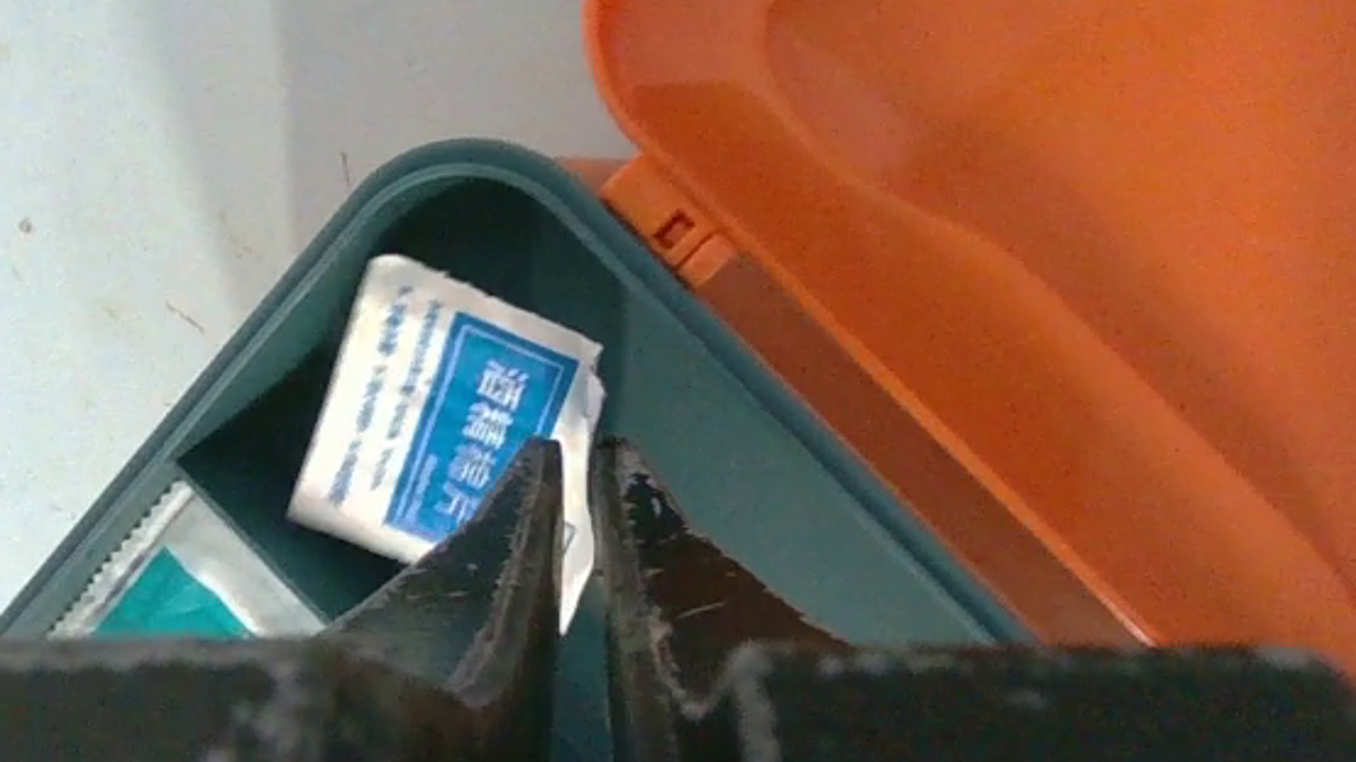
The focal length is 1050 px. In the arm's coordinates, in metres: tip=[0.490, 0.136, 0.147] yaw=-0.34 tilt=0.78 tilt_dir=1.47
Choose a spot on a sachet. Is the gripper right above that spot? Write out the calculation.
Sachet: pixel (438, 394)
Going straight down, the gripper lands at: (591, 447)
Offset right in the picture ≈ -0.023 m
Offset up in the picture ≈ 0.008 m
Picture right, in the arm's axes = (cos(yaw), sin(yaw)) = (cos(-0.34), sin(-0.34)) = (0.943, -0.333)
Picture up, in the arm's axes = (-sin(yaw), cos(yaw)) = (0.333, 0.943)
Move = offset right × picture right + offset up × picture up = -0.023 × (0.943, -0.333) + 0.008 × (0.333, 0.943) = (-0.019, 0.015) m
Goal = tip + move = (0.490, 0.136) + (-0.019, 0.015) = (0.471, 0.151) m
Distance to move = √((-0.019)² + 0.015²) = 0.024 m
Lined up (within 0.02 m)? 0.024 ≥ 0.02, so no
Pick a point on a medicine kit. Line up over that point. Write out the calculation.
Medicine kit: pixel (763, 445)
Going straight down, the gripper lands at: (591, 447)
Offset right in the picture ≈ 0.026 m
Offset up in the picture ≈ 0.003 m
Picture right, in the arm's axes = (cos(yaw), sin(yaw)) = (cos(-0.34), sin(-0.34)) = (0.943, -0.333)
Picture up, in the arm's axes = (-sin(yaw), cos(yaw)) = (0.333, 0.943)
Move = offset right × picture right + offset up × picture up = 0.026 × (0.943, -0.333) + 0.003 × (0.333, 0.943) = (0.026, -0.006) m
Goal = tip + move = (0.490, 0.136) + (0.026, -0.006) = (0.516, 0.130) m
Distance to move = √(0.026² + (-0.006)²) = 0.027 m
Already lined up (within 0.02 m)? 0.027 ≥ 0.02, so no
